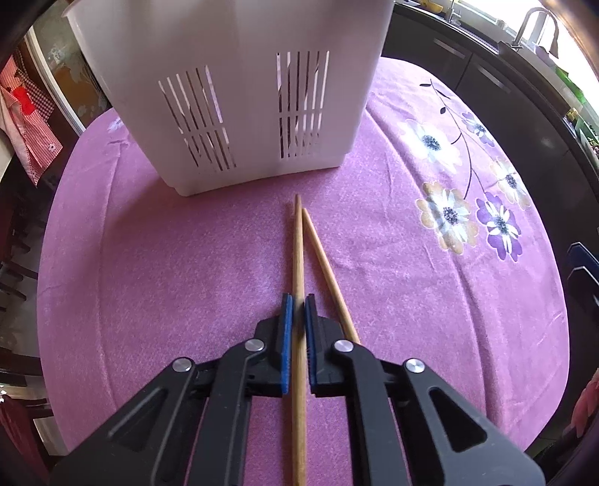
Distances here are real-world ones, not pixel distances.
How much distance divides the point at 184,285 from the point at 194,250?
2.4cm

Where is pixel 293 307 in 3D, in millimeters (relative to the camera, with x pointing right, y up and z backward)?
(-2, -34, -122)

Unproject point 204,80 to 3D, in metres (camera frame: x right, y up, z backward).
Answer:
(-0.040, 0.072, -0.076)

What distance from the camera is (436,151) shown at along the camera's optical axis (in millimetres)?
181

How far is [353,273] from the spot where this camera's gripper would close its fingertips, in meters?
0.040

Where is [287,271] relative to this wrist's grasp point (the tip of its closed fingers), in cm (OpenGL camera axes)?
(-0.5, 1.9, -0.7)

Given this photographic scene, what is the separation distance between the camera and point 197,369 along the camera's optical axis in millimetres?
68

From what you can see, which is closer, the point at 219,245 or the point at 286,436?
the point at 286,436

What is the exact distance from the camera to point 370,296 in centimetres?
13.2

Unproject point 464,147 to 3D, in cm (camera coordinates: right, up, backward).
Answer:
(18.8, 11.0, -18.9)

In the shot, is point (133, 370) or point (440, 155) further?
point (440, 155)

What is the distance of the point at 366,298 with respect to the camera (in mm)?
131

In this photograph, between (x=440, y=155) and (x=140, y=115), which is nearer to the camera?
(x=140, y=115)

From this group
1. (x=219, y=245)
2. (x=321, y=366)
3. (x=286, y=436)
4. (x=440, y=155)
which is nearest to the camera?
(x=321, y=366)

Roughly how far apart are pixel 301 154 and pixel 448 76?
80.0 cm

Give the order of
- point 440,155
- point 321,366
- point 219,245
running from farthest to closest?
point 440,155, point 219,245, point 321,366

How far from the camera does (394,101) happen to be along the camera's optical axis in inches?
8.24

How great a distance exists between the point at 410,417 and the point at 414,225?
0.131m

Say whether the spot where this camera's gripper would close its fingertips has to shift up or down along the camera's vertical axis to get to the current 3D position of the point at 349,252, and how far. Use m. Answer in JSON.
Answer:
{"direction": "up", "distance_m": 0.030}

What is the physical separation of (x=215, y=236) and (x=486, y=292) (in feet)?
0.675

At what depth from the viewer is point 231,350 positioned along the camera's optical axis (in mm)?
75

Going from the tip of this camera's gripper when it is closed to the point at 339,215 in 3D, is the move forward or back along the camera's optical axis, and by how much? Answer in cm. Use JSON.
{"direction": "forward", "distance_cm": 2.1}

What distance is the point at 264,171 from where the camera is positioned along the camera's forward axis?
0.151 m

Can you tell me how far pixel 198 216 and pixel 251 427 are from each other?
0.467ft

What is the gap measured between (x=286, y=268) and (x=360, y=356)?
0.250 feet

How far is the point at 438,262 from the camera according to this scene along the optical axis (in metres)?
0.140

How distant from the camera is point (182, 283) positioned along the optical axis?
13.3cm
